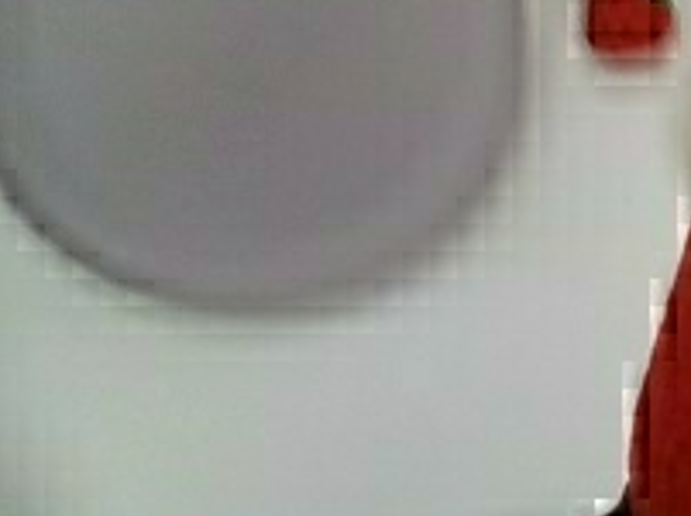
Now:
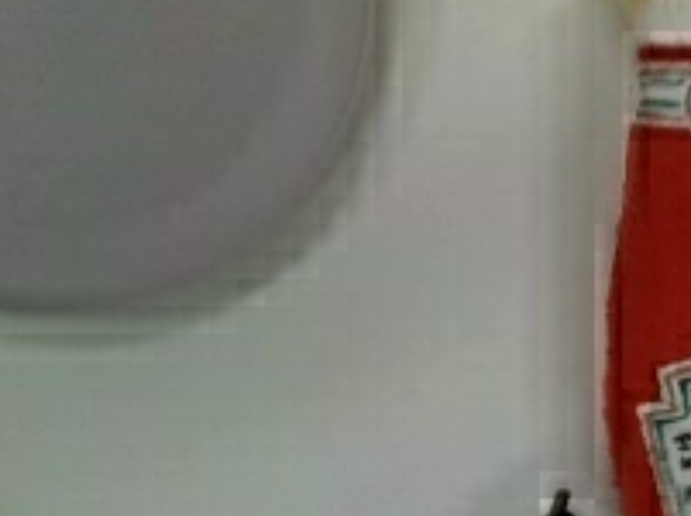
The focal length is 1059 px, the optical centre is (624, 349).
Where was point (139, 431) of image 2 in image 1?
[214, 156]
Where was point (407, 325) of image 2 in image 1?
[450, 126]
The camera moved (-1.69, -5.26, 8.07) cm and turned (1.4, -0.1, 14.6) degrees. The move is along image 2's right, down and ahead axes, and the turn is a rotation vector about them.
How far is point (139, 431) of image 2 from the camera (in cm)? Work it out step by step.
Same point in image 1: (214, 156)
Lens distortion: small
With the camera's turn undone = (214, 156) rotated by (-1.4, 0.1, -14.6) degrees = (185, 291)
Parallax in y = 291 − 431 = -140 px
Pixels from centre = 291 − 349 = -58 px
Depth = (focal length × move down − pixels from centre × move ahead) / parallax = (1059 × (-5.26) − (-58) × 8.07) / (-140) = (-5570.34 − (-468.06)) / (-140) = -5102.28 / (-140) = 36.4 cm
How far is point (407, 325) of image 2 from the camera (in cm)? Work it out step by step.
Same point in image 1: (450, 126)
Lens distortion: small
With the camera's turn undone = (450, 126) rotated by (-1.4, 0.1, -14.6) degrees = (406, 203)
Parallax in y = 203 − 325 = -122 px
Pixels from centre = 203 − 349 = -146 px
Depth = (focal length × move down − pixels from centre × move ahead) / parallax = (1059 × (-5.26) − (-146) × 8.07) / (-122) = (-5570.34 − (-1178.22)) / (-122) = -4392.12 / (-122) = 36.0 cm
